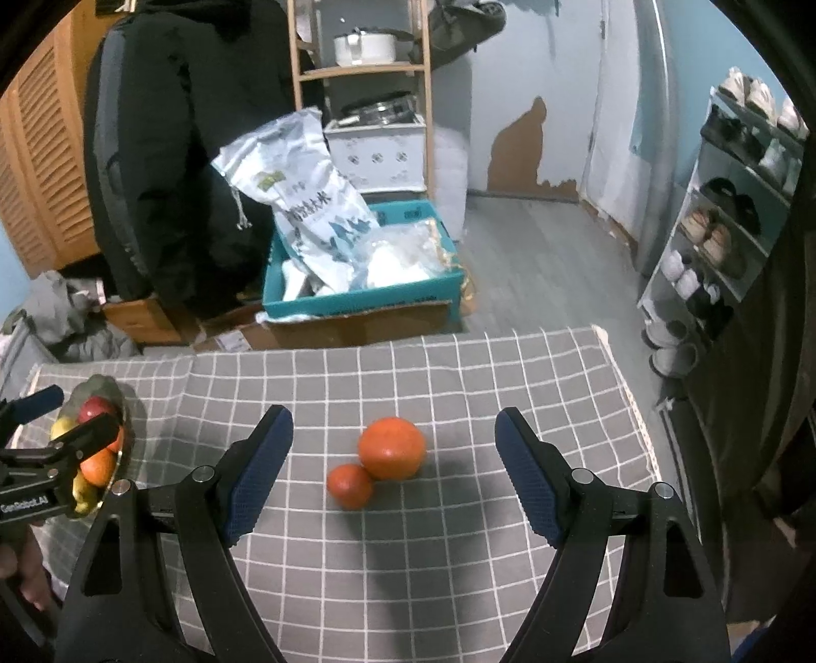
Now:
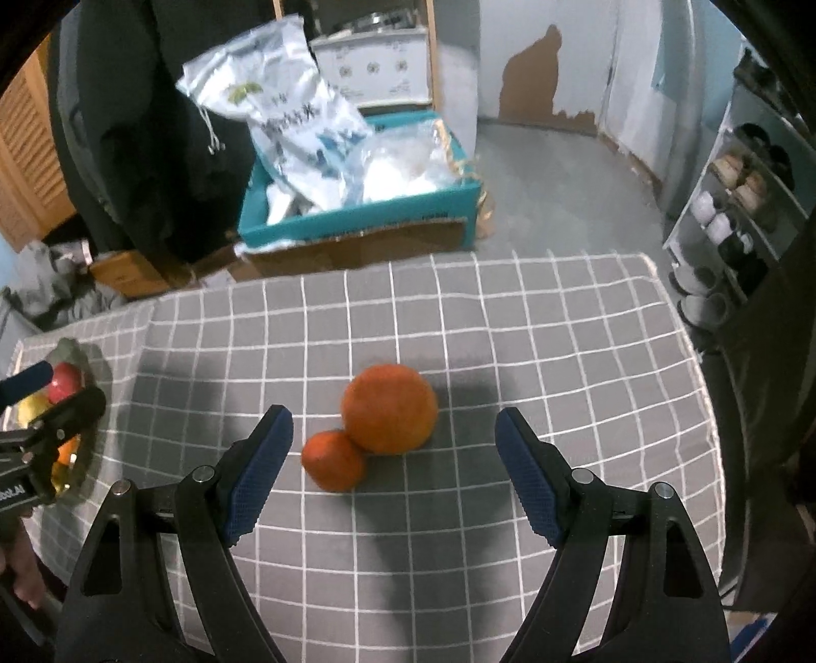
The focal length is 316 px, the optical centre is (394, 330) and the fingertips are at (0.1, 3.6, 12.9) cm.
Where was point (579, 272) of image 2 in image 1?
[538, 346]
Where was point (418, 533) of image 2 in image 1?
[412, 541]
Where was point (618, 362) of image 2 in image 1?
[567, 414]
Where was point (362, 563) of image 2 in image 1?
[369, 568]
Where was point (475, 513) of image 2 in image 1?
[456, 527]
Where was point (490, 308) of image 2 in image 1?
[466, 377]
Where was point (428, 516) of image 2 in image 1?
[420, 529]
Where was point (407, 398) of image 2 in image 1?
[405, 439]
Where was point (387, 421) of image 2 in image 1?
[392, 455]
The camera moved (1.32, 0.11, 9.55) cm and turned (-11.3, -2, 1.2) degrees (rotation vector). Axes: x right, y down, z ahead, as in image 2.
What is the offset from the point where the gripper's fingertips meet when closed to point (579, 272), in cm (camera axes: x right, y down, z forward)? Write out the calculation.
Same point in image 1: (538, 346)
Lens distortion: too large to triangulate
Depth ≈ 27.2 cm
Right of the camera ≈ 18.4 cm
Down from the camera ≈ -5.8 cm
Offset = (right, down, depth) - fingertips = (18.4, -5.8, 27.2) - (0.1, 3.6, 12.9) = (18.3, -9.4, 14.3) cm
Between the fingers? no
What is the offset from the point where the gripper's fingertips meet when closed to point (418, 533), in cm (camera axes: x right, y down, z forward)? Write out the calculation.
Same point in image 1: (412, 541)
Lens distortion: too large to triangulate
Depth ≈ 19.7 cm
Right of the camera ≈ 1.7 cm
Down from the camera ≈ 15.0 cm
Offset = (right, down, depth) - fingertips = (1.7, 15.0, 19.7) - (0.1, 3.6, 12.9) = (1.6, 11.4, 6.8) cm
Between the fingers? no
